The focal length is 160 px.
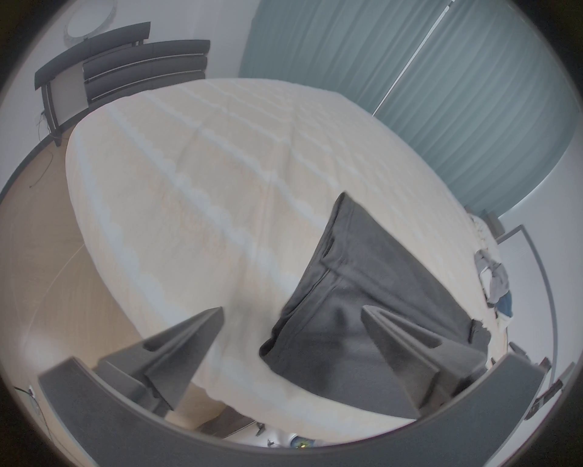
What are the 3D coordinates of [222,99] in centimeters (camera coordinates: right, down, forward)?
(-13.6, -26.4, 23.7)

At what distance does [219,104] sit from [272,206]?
25.4cm

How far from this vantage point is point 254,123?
0.22 m

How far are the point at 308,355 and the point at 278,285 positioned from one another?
5.6cm

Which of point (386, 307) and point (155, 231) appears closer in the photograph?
point (155, 231)

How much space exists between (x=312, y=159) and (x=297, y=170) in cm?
4.9

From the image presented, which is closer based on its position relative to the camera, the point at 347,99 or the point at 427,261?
the point at 427,261

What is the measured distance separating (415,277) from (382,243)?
77 mm

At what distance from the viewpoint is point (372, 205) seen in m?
0.23

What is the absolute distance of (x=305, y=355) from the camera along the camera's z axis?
0.305 ft

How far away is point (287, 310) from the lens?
0.11 m

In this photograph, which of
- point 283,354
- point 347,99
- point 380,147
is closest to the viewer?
point 283,354

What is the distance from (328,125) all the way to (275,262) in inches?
15.02

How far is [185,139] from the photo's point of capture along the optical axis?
153mm

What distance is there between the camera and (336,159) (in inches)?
9.96

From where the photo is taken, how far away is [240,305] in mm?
100

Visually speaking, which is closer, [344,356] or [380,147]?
[344,356]

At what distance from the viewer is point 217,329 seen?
3.27 inches

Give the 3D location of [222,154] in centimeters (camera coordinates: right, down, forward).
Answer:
(-7.8, -9.0, 16.0)

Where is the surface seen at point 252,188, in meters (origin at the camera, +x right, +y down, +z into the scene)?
(-0.038, -0.045, 0.151)

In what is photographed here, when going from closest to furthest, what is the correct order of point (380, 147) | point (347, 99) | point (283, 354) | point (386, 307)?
point (283, 354) < point (386, 307) < point (380, 147) < point (347, 99)

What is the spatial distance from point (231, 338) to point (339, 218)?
6.20 inches

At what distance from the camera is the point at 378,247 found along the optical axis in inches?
7.13
